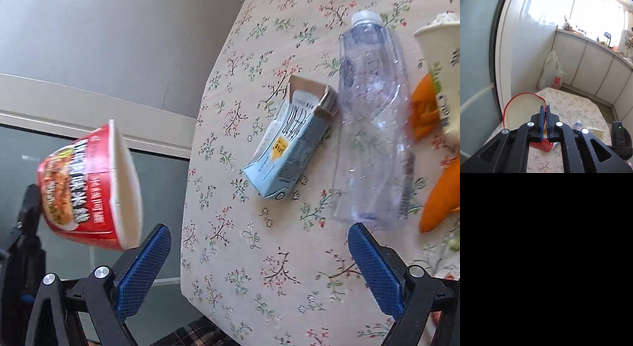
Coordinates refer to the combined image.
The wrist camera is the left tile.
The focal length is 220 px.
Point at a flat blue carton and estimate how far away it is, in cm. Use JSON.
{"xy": [289, 147], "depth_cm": 19.7}
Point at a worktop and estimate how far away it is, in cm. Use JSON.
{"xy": [296, 272], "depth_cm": 20.7}
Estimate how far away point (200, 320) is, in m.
0.336
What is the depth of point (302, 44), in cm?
24.3
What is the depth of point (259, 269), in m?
0.243
